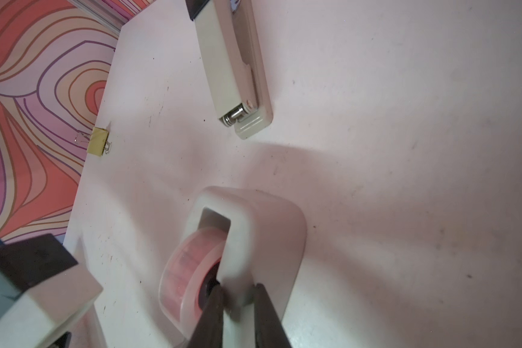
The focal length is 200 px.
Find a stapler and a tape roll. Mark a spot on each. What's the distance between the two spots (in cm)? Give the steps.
Stapler: at (230, 69), depth ≈ 14.2 cm
Tape roll: at (189, 265), depth ≈ 10.8 cm
Difference in the image plane ≈ 11.7 cm
Depth difference = 14.2 − 10.8 = 3.4 cm
Distance = √(difference in the image plane² + depth difference²) = √(11.7² + 3.4²) = 12.2 cm
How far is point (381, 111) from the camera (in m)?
0.11
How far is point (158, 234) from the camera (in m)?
0.23
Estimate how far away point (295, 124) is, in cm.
14.0
